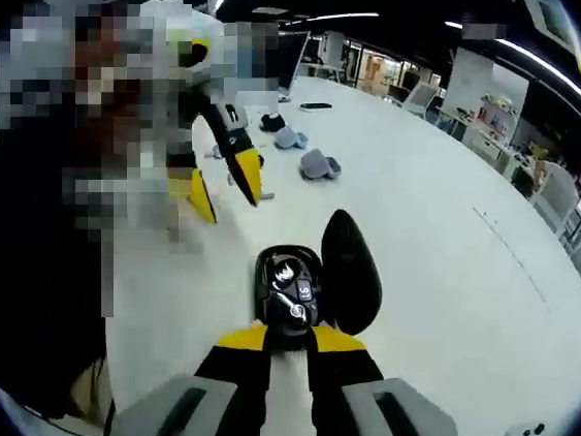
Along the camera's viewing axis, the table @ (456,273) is 8.1 inches out.
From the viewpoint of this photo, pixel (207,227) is 8.7 inches away.
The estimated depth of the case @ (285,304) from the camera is 5.8 inches.
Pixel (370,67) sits 160.1 inches from the camera.
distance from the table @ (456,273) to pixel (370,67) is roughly 220.8 inches
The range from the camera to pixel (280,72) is 25.5 inches.
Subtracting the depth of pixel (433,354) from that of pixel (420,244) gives 4.0 inches.
